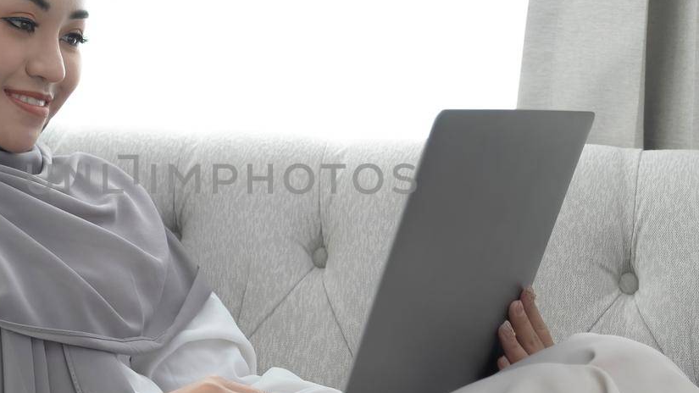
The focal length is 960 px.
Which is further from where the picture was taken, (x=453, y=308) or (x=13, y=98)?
(x=13, y=98)

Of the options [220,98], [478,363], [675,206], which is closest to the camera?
[478,363]

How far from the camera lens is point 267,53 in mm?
1945

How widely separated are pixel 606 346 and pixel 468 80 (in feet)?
3.10

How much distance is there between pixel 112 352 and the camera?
3.81 feet

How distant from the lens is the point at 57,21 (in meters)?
1.20

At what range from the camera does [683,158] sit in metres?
1.46

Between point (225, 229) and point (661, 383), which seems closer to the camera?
point (661, 383)

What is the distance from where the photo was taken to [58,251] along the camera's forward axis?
1.21 m

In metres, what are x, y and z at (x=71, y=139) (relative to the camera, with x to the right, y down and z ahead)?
(-0.46, -0.10, 1.55)

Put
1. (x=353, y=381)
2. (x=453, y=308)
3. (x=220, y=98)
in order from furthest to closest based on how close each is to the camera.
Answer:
(x=220, y=98)
(x=453, y=308)
(x=353, y=381)

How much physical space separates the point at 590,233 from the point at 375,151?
33cm

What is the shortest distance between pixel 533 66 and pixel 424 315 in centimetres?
95

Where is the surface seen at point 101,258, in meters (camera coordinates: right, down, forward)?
(-0.33, 0.08, 1.24)

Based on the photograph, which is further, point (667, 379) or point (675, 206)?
point (675, 206)

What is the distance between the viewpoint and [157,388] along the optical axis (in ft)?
4.01

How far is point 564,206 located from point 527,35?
403 millimetres

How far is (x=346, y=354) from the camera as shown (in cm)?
142

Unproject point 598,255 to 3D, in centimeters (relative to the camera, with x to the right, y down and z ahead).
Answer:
(35, 8, 143)

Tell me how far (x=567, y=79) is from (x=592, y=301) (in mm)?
442

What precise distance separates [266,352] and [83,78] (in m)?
0.88

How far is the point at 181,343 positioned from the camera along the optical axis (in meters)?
1.30

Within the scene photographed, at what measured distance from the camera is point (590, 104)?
1681 mm
